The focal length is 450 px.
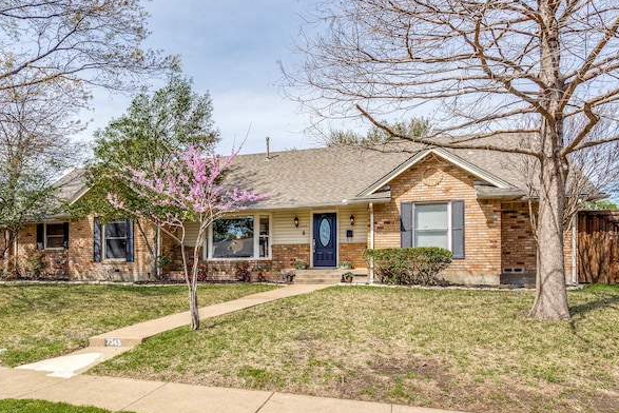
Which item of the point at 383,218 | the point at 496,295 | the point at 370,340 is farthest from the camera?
the point at 383,218

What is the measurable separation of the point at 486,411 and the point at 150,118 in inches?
544

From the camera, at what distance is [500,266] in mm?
12639

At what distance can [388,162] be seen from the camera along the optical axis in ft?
56.1

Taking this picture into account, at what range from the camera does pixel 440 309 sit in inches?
347

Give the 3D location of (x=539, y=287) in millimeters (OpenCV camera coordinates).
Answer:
(3900, 1368, 7753)

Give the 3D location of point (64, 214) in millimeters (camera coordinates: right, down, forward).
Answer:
(-9261, 299, 17168)

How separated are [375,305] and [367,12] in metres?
5.78

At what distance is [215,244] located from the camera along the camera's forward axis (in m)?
16.7

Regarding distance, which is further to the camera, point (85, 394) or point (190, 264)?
point (190, 264)

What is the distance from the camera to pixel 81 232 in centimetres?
1755

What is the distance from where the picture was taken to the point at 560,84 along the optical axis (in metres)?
6.70

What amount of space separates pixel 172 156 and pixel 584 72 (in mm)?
12808

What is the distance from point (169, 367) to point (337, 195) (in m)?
10.0

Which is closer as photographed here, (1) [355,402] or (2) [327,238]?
(1) [355,402]

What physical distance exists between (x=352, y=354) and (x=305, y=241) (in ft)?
31.6

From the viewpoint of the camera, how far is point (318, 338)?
6.79 metres

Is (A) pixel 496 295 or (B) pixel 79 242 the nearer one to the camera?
(A) pixel 496 295

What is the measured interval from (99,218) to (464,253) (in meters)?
12.1

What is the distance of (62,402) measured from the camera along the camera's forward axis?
4.67 m

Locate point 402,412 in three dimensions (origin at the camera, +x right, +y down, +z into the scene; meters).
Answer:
(0.90, 1.99, 4.41)

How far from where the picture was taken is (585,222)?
13.6 m

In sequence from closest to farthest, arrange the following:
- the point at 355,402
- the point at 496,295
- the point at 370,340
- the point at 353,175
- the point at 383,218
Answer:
1. the point at 355,402
2. the point at 370,340
3. the point at 496,295
4. the point at 383,218
5. the point at 353,175
